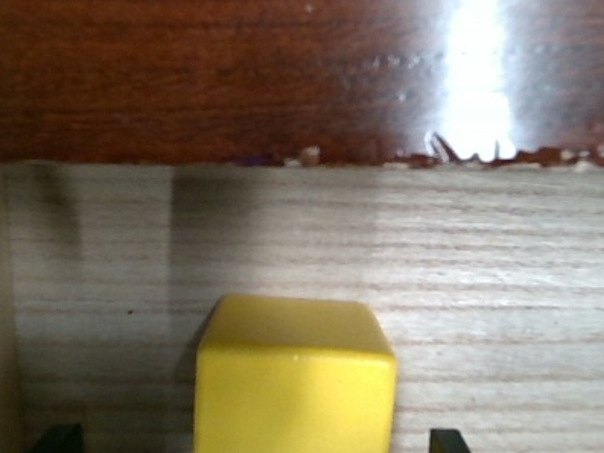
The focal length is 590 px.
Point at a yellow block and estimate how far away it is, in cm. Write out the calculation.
Position in the image: (294, 382)
Edges: (194, 409), (392, 422)
Size in pixels = √((392 − 194)² + (422 − 409)²) = 198 px
Actual size ≈ 4.9 cm
Depth = focal length × actual size ÷ size in pixels = 590 × 4.9 ÷ 198 = 14.6 cm
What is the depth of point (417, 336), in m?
0.193
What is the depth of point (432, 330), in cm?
19.3
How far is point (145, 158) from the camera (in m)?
0.098
